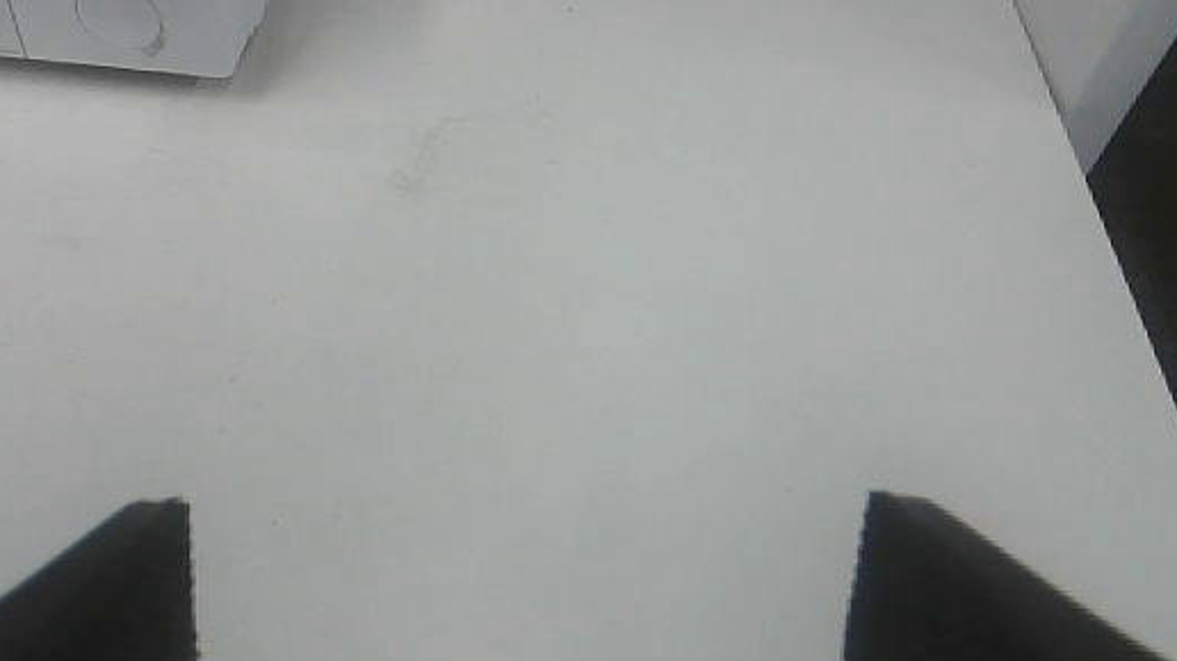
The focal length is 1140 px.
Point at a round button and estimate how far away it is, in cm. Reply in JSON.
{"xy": [117, 14], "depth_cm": 47.6}
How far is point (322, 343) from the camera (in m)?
0.423
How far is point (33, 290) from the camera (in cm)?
43.0
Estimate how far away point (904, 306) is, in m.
0.462
